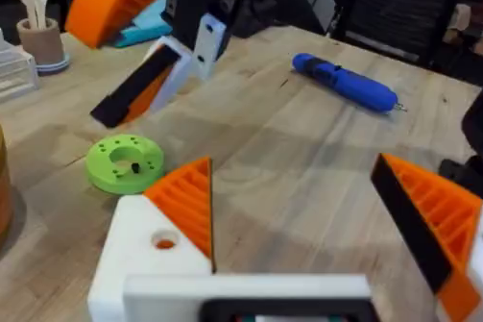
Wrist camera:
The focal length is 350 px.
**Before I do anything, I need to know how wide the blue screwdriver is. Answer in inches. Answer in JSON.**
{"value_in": 1.8}

